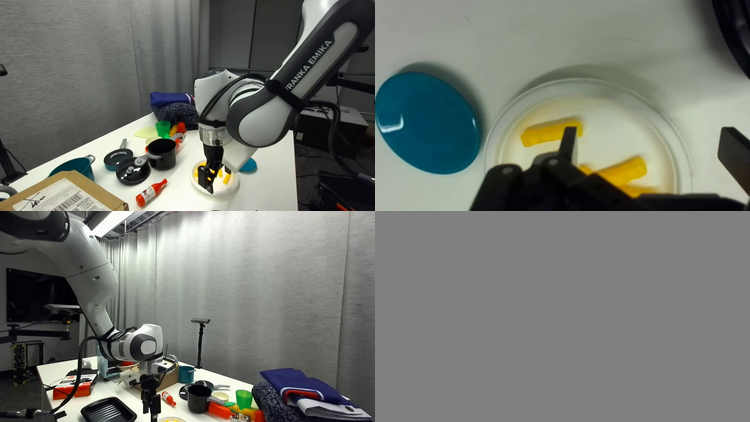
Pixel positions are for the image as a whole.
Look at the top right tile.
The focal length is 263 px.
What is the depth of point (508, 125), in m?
0.231
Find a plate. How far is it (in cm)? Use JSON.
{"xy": [613, 123], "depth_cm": 21.8}
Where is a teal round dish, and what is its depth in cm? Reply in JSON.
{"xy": [426, 123], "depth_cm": 23.6}
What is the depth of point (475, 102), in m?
0.228
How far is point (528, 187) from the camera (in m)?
0.111
